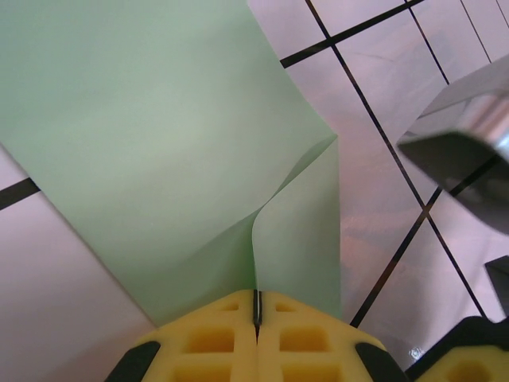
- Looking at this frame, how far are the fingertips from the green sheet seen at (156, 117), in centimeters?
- approx. 6.5 centimeters
